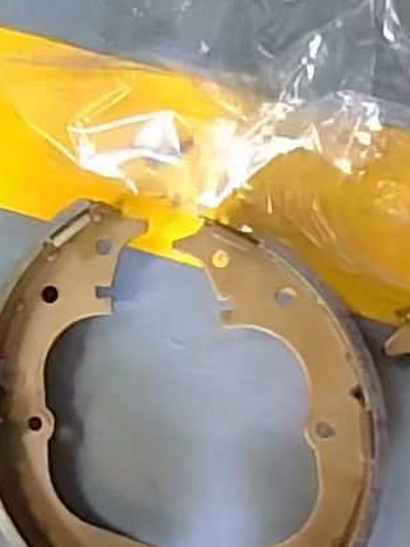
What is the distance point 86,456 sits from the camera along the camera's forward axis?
459 millimetres

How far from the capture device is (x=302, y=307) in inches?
16.58

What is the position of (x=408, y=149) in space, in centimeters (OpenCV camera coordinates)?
(11.4, -6.9, 43.6)

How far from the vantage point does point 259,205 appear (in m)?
0.43

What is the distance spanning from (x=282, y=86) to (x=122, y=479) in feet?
0.81

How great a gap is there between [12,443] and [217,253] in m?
0.17

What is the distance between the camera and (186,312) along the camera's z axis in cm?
45.2

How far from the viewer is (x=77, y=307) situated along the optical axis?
1.438ft

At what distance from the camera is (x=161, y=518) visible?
448mm

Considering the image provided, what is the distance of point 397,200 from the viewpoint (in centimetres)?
43.7

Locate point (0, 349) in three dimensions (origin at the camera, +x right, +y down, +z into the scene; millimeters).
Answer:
(-120, 45, 436)

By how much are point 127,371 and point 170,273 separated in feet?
0.22

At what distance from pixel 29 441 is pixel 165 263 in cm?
13.4

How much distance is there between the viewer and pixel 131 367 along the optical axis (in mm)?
458

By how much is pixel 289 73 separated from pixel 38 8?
16.1 cm

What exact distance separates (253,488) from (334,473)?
54mm

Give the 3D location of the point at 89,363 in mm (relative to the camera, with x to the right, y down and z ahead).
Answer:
(-72, 56, 464)

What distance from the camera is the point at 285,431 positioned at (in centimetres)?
44.1
